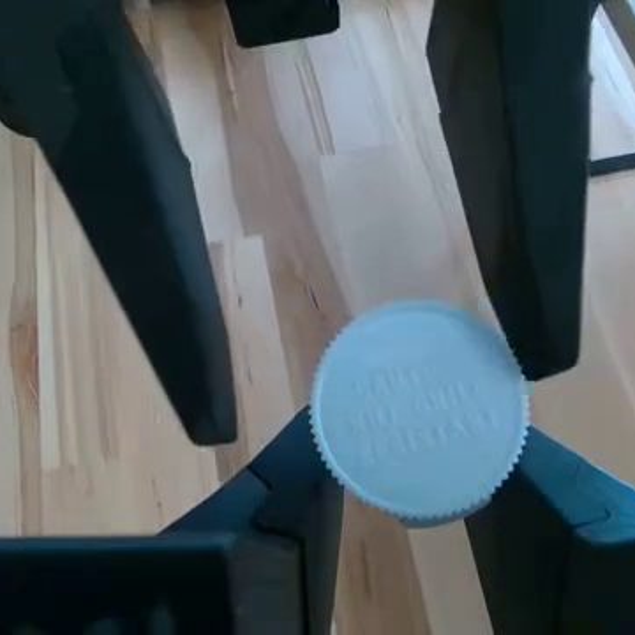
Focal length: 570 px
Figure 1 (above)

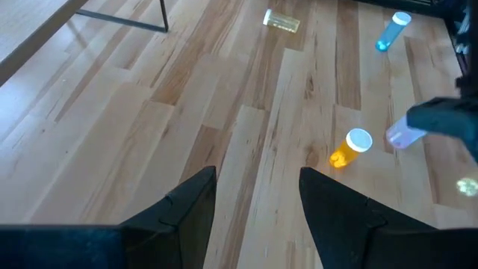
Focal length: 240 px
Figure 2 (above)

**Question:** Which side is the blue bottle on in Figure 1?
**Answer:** Right

